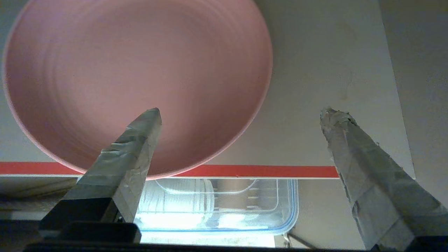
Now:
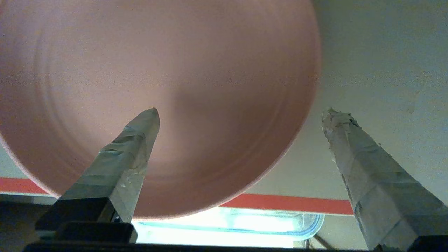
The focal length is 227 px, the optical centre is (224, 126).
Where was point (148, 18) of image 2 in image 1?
[139, 32]
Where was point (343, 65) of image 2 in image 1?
[293, 64]
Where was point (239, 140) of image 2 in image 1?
[215, 121]
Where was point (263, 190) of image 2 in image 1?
[237, 161]
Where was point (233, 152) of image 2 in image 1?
[211, 130]
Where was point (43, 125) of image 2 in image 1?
[52, 114]
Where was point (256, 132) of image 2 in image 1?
[228, 114]
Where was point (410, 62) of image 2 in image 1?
[342, 61]
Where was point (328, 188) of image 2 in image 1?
[289, 157]
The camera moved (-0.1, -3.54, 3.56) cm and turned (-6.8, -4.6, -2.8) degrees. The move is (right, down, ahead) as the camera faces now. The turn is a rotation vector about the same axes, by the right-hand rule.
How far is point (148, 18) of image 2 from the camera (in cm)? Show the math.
Match in image 1: (139, 32)
Lens distortion: small
With the camera's turn undone = (139, 32) rotated by (6.8, 4.6, 2.8) degrees = (160, -2)
Disparity in y = -2 - 18 = -20 px
Pixels from centre = -2 - 126 = -128 px
Depth = (focal length × move down - pixels from centre × move ahead) / disparity = (227 × (-3.54) - (-128) × 3.56) / (-20) = (-803.58 - (-455.68)) / (-20) = -347.9 / (-20) = 17.4 cm
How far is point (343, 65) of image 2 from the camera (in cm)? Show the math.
Match in image 1: (293, 64)
Lens distortion: small
With the camera's turn undone = (293, 64) rotated by (6.8, 4.6, 2.8) degrees = (321, 36)
Disparity in y = 36 - 65 = -29 px
Pixels from centre = 36 - 126 = -90 px
Depth = (focal length × move down - pixels from centre × move ahead) / disparity = (227 × (-3.54) - (-90) × 3.56) / (-29) = (-803.58 - (-320.4)) / (-29) = -483.18 / (-29) = 16.7 cm
